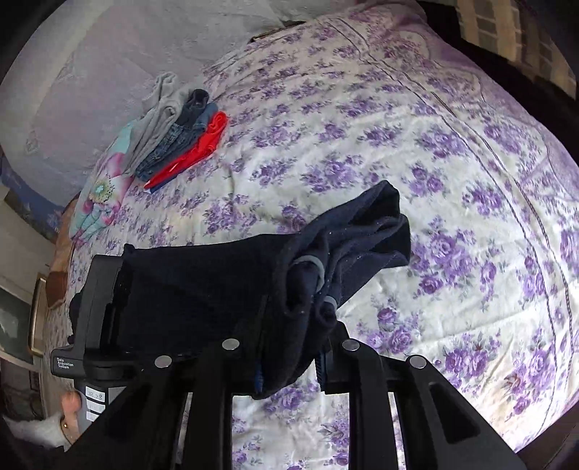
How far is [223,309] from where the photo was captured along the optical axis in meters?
0.211

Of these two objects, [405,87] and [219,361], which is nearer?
[219,361]

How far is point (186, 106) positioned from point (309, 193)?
1.077 ft

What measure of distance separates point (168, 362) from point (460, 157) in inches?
12.40

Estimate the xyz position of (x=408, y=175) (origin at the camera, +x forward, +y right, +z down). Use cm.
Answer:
(21.2, 12.9, -7.7)

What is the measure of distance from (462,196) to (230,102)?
55.1cm

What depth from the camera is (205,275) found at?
9.16 inches

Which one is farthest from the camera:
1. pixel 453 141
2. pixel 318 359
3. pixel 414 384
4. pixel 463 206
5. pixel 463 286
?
pixel 453 141

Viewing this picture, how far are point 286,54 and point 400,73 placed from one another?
0.927ft

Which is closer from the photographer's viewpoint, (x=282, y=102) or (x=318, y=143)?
(x=318, y=143)

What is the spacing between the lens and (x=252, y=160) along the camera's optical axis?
1.088 feet

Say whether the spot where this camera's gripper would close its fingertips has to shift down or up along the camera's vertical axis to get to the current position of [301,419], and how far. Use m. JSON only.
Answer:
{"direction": "down", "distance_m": 0.113}

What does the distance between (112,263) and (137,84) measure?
81.3 cm

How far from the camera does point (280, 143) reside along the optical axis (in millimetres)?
326

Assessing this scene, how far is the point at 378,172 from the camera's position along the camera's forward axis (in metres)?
0.230

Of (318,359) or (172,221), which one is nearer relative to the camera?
(318,359)

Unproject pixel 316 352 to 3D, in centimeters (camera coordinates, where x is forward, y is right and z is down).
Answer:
(7.9, 1.0, 4.1)

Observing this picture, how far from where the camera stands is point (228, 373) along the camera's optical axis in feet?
0.210

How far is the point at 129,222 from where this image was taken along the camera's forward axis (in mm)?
446

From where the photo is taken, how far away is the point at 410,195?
201 mm

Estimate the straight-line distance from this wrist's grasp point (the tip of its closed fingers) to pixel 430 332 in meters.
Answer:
0.115

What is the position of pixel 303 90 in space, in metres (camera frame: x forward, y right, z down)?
(0.390, 0.027, -0.331)

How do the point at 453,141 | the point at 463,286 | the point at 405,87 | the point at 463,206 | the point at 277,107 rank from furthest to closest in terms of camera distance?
the point at 277,107 > the point at 405,87 > the point at 453,141 > the point at 463,206 > the point at 463,286

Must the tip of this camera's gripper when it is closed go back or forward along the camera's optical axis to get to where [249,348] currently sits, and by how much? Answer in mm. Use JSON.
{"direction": "back", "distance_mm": 53}

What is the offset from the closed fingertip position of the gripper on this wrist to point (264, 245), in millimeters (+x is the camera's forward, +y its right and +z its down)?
(97, -27, -37)

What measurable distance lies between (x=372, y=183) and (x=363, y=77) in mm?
320

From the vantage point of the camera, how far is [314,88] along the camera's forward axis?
381 mm
